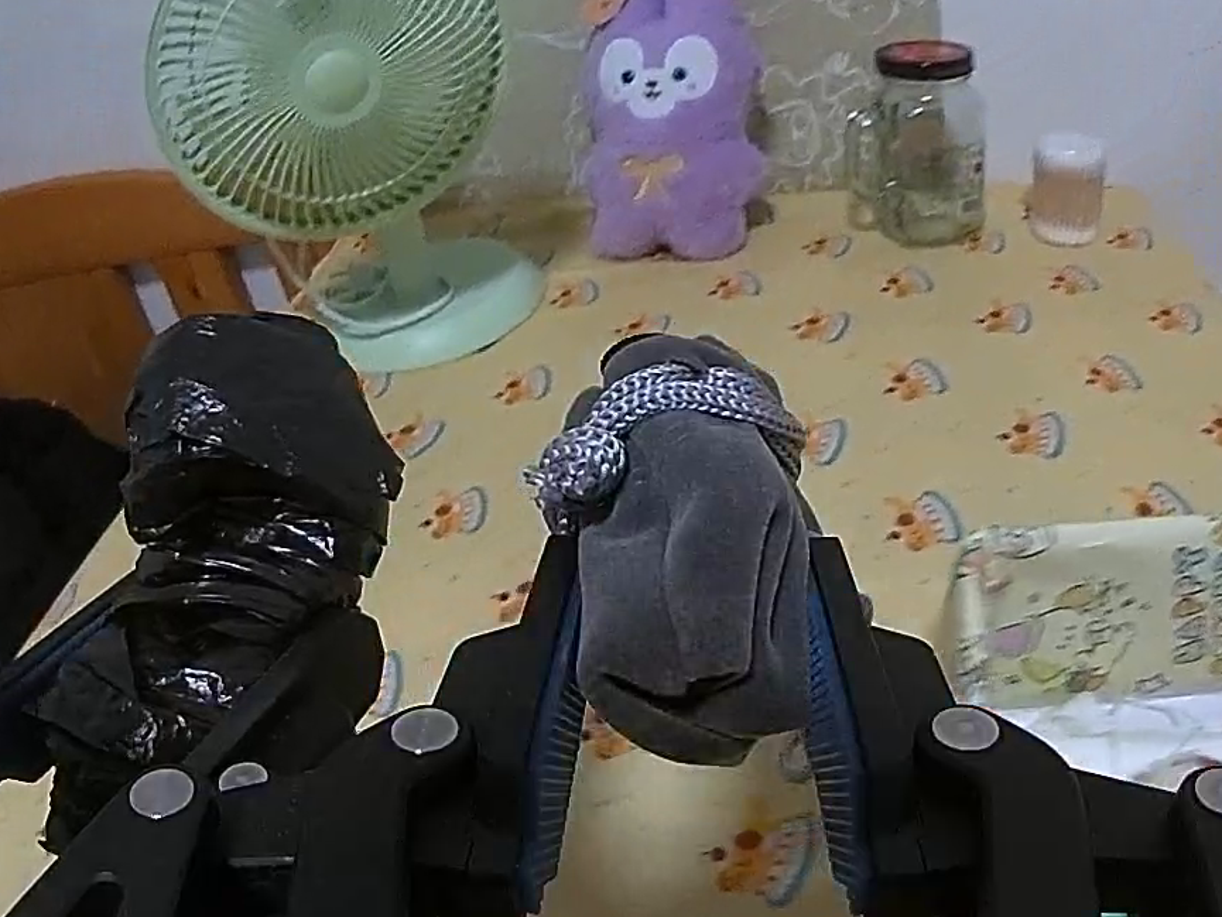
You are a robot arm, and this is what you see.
> How wide does the grey fleece pouch at (x=692, y=568) measure? (in centimeters)
2.7
> What's the camera depth reading for the grey fleece pouch at (x=692, y=568)? (in centimeters)
9.7
